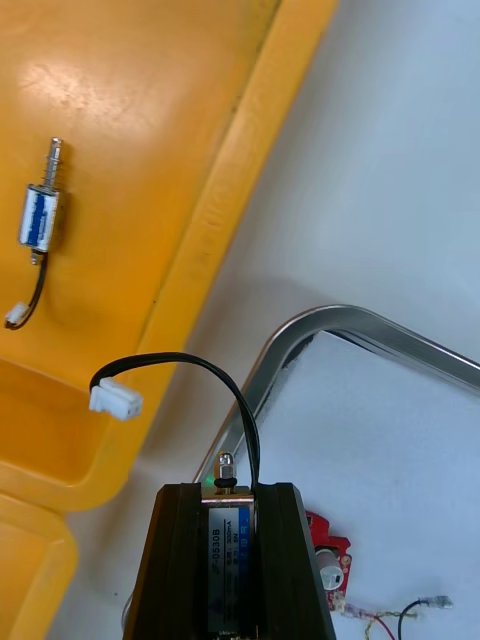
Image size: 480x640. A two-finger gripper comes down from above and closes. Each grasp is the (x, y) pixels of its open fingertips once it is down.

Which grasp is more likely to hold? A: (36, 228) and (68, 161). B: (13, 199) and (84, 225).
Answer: B

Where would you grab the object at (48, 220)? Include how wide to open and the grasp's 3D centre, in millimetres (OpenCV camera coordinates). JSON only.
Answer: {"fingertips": [[14, 184], [88, 207]], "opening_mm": 38, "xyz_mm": [-90, -58, 197]}

